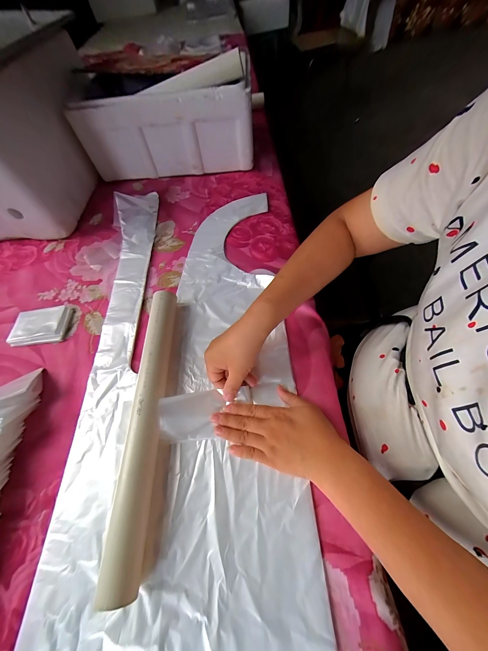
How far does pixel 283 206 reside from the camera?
0.531m

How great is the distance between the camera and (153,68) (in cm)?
49.5

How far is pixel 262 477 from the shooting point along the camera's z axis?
0.282 meters

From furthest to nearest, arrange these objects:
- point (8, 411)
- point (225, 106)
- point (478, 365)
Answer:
point (225, 106)
point (8, 411)
point (478, 365)

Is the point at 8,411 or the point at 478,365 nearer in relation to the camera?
the point at 478,365

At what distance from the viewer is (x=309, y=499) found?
0.268 m

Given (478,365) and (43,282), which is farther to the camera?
(43,282)

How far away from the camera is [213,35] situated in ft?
4.526

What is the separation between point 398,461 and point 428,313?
0.177 m

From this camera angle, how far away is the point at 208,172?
1.939 ft

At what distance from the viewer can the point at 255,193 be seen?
54.7cm

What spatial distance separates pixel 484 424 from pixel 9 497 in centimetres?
50.4

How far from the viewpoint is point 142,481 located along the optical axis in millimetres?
269

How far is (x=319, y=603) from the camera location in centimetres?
22.7

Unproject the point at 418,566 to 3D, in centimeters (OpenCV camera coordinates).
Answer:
(13.6, 18.9, 18.2)

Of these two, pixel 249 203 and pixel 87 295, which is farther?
pixel 249 203

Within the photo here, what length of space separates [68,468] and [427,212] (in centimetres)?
50.9

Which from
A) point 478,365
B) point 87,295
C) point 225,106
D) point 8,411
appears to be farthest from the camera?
point 225,106

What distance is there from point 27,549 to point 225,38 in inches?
92.14

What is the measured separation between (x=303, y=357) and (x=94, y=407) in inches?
12.26

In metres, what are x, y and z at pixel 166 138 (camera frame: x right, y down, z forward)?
(-0.174, -0.416, 0.521)

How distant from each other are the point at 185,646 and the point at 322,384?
29.9cm

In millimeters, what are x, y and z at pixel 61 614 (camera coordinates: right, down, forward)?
(-184, 291, 233)
